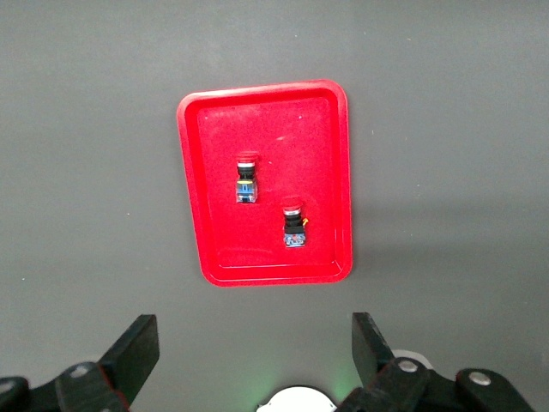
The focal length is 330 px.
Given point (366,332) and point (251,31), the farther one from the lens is point (251,31).
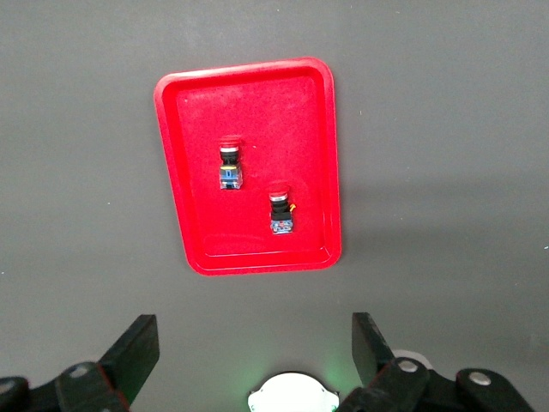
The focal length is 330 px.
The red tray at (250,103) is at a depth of 0.510 m.
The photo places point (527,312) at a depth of 0.599 m.
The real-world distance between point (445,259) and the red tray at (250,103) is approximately 0.423 m.
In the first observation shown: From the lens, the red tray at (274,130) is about 0.540 m away.
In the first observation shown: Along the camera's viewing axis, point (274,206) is 0.576 m out.
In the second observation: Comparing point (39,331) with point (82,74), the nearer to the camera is point (82,74).
